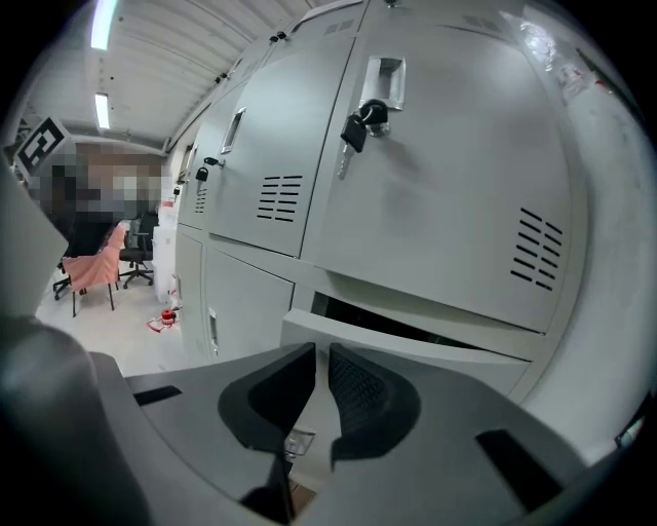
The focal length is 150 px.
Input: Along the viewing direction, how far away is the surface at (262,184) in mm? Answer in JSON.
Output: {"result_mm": 200}
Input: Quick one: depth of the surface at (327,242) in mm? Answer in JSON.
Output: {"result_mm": 141}
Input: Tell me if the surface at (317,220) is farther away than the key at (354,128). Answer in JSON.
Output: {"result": true}
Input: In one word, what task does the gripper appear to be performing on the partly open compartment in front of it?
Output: Opening
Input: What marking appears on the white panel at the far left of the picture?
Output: A black-and-white square marker
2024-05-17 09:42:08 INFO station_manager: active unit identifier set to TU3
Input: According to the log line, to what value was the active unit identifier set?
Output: TU3
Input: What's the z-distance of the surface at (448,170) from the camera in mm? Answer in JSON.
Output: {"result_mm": 94}
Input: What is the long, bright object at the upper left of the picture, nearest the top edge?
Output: A ceiling light
